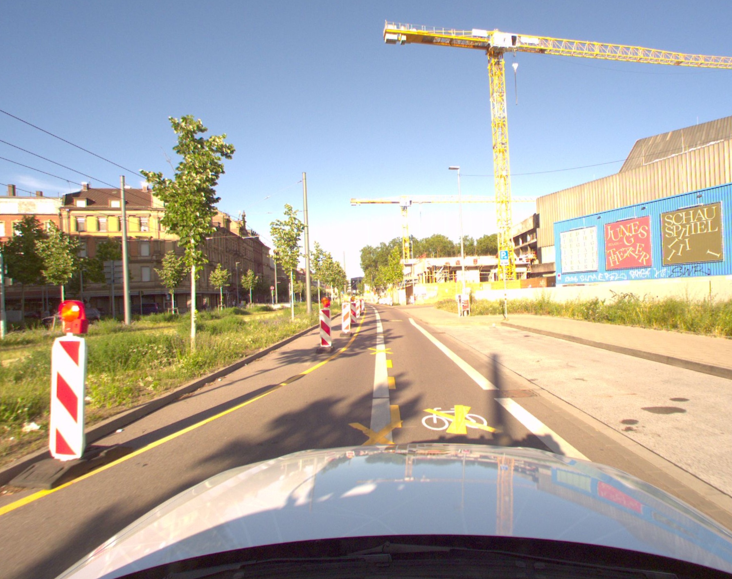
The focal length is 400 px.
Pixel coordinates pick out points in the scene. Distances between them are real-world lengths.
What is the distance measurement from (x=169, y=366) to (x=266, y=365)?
1.89 meters

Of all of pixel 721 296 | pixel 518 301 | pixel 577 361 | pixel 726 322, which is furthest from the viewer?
pixel 518 301

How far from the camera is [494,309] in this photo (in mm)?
22017

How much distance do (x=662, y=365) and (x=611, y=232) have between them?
33.7 m

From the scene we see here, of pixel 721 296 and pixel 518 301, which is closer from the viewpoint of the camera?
pixel 721 296

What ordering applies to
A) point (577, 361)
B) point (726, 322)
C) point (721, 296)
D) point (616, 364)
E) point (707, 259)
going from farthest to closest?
point (707, 259)
point (721, 296)
point (726, 322)
point (577, 361)
point (616, 364)

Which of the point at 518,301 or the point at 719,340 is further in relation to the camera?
the point at 518,301

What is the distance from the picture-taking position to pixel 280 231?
21144 millimetres

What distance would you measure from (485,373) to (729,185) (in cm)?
3184

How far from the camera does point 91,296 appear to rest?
63.2 m

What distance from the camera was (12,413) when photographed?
17.4 ft

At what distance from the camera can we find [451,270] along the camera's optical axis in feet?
235

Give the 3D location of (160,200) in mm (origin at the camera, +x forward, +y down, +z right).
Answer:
(10991, -2269, -5216)

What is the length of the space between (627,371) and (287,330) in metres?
12.3

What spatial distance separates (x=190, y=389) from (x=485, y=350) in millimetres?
6879

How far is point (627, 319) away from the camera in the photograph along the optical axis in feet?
39.5

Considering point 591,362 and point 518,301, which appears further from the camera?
point 518,301

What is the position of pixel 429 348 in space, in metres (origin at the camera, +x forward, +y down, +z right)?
(10.98, 1.65, 1.82)

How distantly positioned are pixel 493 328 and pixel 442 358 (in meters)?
7.10

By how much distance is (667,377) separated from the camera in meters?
5.80

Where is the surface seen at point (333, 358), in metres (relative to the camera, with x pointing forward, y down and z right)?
(9.87, 1.67, -0.73)

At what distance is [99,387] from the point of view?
7.05 meters

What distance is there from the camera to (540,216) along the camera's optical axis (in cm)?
6744
